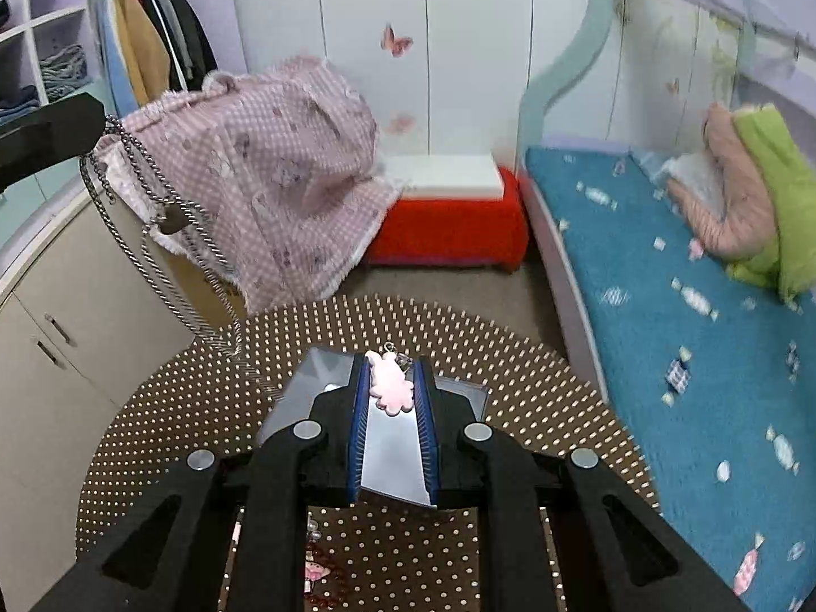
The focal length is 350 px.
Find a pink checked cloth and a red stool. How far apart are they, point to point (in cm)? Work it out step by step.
Pink checked cloth: at (275, 151), depth ~ 80.3 cm
Red stool: at (457, 233), depth ~ 124.9 cm
Gap in the image plane ~ 55.5 cm
Depth gap = 124.9 - 80.3 = 44.6 cm
Total distance = sqrt(gap in the image plane**2 + depth gap**2) = sqrt(55.5**2 + 44.6**2) = 71.2 cm
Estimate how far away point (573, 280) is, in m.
0.807
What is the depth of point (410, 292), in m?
1.357
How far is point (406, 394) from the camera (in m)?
0.127
